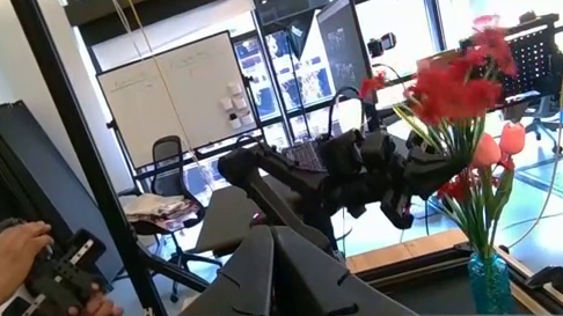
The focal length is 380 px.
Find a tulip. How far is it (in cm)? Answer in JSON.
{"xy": [514, 131], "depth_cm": 52.8}
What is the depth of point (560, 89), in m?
2.075
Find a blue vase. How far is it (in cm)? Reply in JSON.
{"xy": [488, 270], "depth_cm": 59.3}
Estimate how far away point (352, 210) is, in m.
0.658
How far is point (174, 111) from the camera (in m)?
3.269
